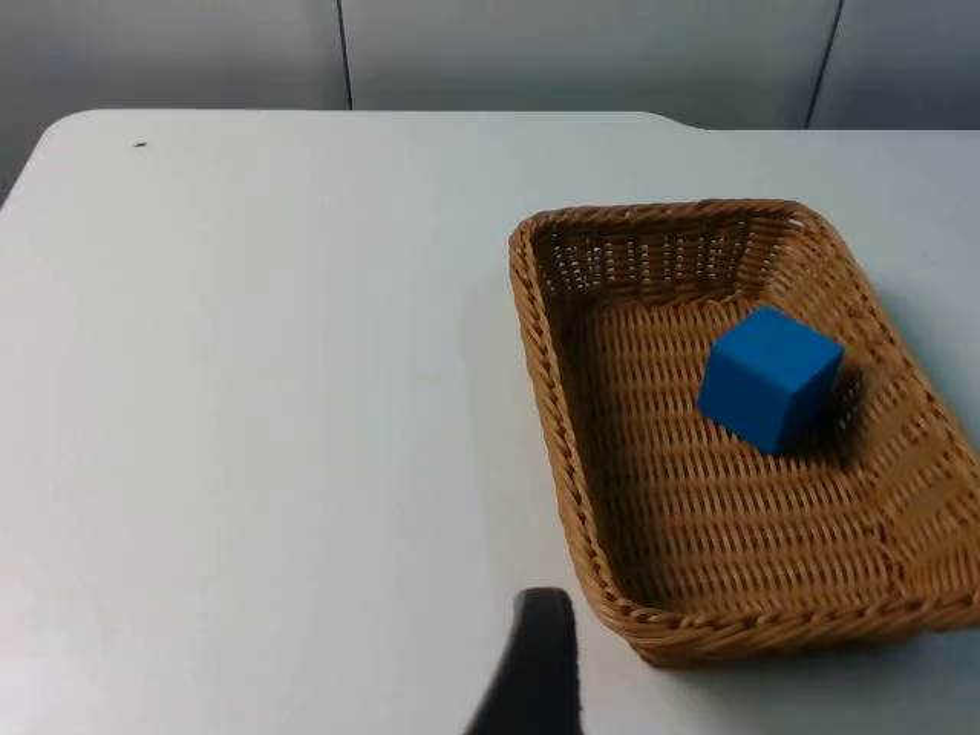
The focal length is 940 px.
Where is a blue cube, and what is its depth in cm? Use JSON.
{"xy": [766, 378], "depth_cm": 49.2}
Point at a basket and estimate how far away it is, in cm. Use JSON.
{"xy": [559, 415], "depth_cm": 47.5}
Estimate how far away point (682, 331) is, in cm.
59.6
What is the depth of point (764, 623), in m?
0.39
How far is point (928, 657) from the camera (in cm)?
44.9
